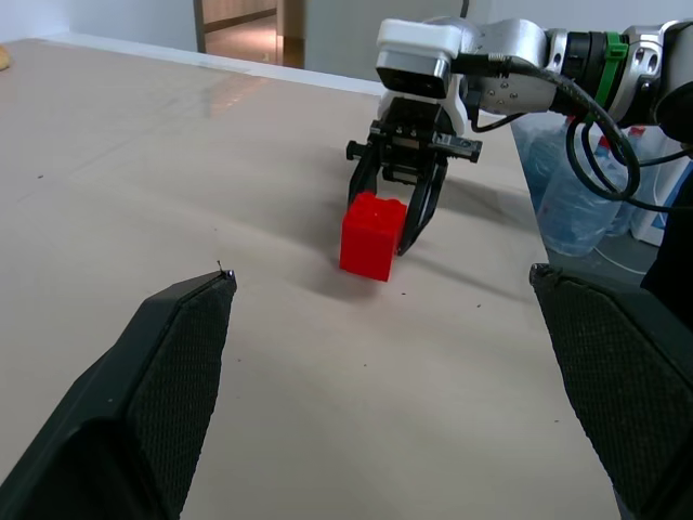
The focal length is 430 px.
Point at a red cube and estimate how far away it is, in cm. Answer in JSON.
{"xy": [374, 234], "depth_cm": 24.7}
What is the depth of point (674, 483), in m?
0.06
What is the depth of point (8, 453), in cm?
16.4
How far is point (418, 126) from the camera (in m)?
0.29
